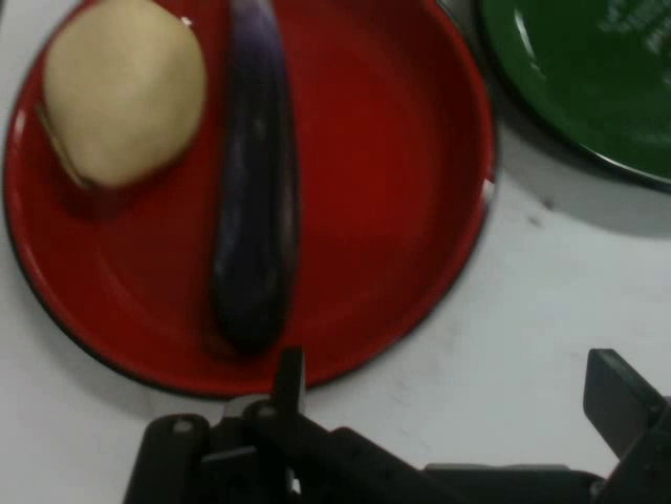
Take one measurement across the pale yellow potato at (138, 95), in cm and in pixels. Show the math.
Real size ≈ 7.7 cm
Opposite edges: (43, 95), (207, 95)
Apparent size = 207 − 43 = 164 px
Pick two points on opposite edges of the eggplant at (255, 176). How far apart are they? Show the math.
Real size ≈ 3.7 cm
Opposite edges: (223, 174), (299, 180)
Apparent size = √((299 − 223)² + (180 − 174)²) = 76 px
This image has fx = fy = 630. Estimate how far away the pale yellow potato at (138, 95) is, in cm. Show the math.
Distance = focal length × real size ÷ apparent size = 630 × 7.7 ÷ 164 = 29.6 cm
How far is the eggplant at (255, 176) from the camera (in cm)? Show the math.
Distance = focal length × real size ÷ apparent size = 630 × 3.7 ÷ 76 = 30.7 cm
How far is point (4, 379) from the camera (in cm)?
32.4
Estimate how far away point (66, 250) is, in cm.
32.1
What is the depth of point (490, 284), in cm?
31.6
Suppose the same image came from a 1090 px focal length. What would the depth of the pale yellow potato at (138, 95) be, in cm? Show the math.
Distance = focal length × real size ÷ apparent size = 1090 × 7.7 ÷ 164 = 51.2 cm
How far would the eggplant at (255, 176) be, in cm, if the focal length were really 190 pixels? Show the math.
Distance = focal length × real size ÷ apparent size = 190 × 3.7 ÷ 76 = 9.2 cm
